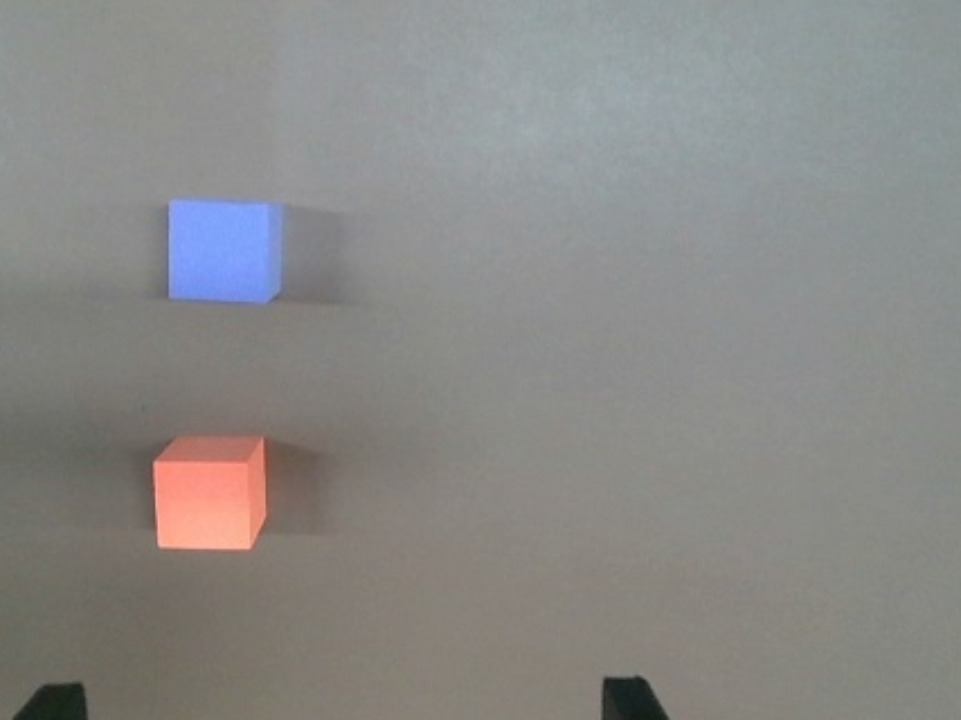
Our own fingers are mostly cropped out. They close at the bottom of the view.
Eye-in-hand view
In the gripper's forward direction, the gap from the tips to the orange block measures 0.399 m.
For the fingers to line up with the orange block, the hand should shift 0.111 m left.
